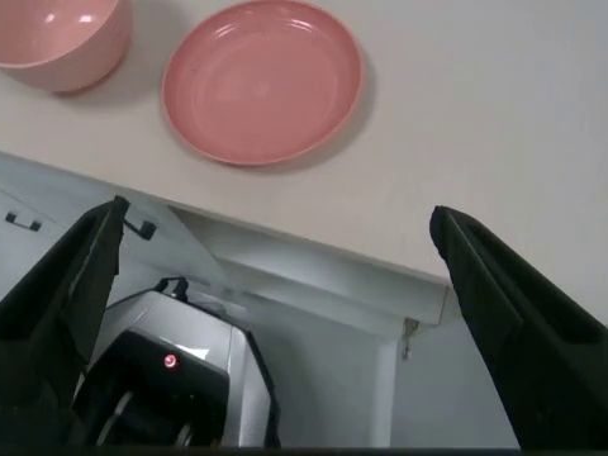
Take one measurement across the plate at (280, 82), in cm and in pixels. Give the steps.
True span ≈ 17.8 cm
Edge pixels: (164, 82), (362, 82)
Span in pixels = 362 - 164 = 198 px
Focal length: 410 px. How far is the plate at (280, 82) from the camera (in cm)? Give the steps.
Depth = focal length · true span / span in pixels = 410 · 17.8 / 198 = 36.9 cm
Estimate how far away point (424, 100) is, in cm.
36.2
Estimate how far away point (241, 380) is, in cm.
102.3
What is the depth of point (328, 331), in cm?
102.4
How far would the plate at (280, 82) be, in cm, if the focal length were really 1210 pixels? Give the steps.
Depth = focal length · true span / span in pixels = 1210 · 17.8 / 198 = 108.8 cm
